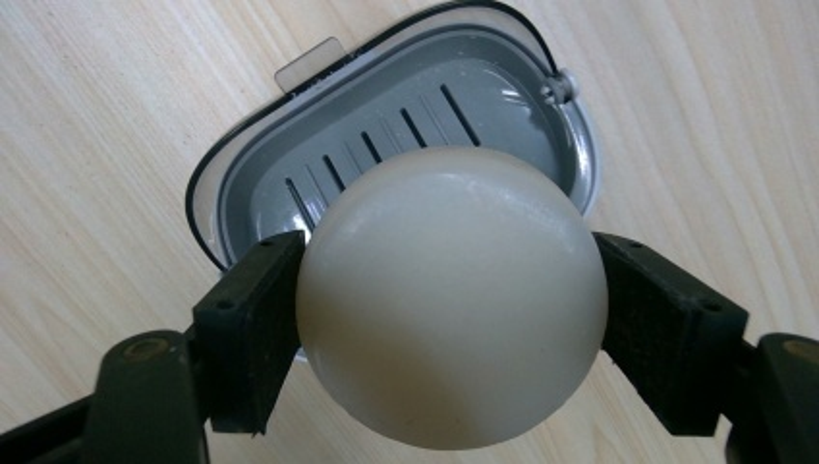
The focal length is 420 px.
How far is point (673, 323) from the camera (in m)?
0.069
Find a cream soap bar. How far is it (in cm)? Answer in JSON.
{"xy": [449, 294], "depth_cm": 7.8}
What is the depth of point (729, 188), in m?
0.187
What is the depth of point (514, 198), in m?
0.075
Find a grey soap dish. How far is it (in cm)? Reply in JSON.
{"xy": [252, 184], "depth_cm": 17.6}
